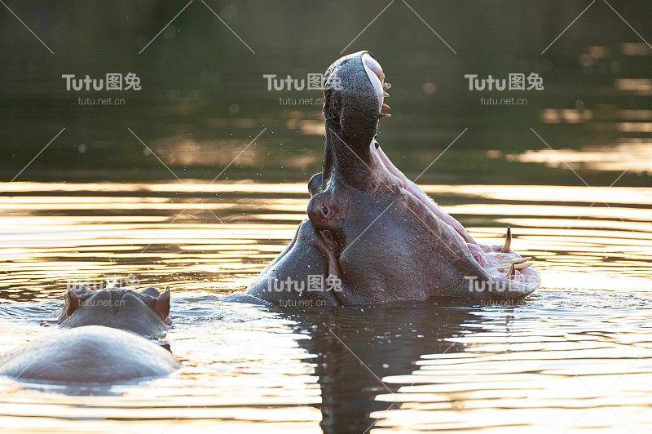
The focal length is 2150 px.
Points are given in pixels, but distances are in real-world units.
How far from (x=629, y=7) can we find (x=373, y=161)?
56356 mm

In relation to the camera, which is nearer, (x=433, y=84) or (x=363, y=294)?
(x=363, y=294)

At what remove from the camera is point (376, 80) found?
40.8ft

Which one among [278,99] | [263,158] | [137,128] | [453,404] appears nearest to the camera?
[453,404]

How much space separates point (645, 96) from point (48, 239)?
24.7 meters

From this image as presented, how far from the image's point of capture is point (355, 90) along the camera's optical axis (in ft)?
40.2

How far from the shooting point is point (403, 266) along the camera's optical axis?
13.3 m

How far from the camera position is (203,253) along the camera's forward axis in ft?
60.4

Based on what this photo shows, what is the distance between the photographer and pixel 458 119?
3703cm

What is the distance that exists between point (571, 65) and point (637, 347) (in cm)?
4021

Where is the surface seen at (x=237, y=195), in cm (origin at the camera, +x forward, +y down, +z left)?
(2433, -24, 100)

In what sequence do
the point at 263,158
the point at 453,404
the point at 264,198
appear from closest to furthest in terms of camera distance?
the point at 453,404, the point at 264,198, the point at 263,158

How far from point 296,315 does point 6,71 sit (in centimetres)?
3601

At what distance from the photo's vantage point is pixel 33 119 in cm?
3572

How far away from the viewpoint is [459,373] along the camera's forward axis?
1132 centimetres

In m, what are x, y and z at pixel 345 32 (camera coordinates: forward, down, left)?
(58.41, -5.01, -0.52)

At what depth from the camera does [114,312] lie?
11422 millimetres

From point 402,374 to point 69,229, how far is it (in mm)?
9165

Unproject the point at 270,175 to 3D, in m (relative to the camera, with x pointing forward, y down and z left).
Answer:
(27.14, -0.52, 0.70)

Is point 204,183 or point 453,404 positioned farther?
point 204,183

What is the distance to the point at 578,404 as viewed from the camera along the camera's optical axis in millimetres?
10352

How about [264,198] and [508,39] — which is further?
[508,39]

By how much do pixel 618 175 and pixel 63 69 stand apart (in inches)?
951
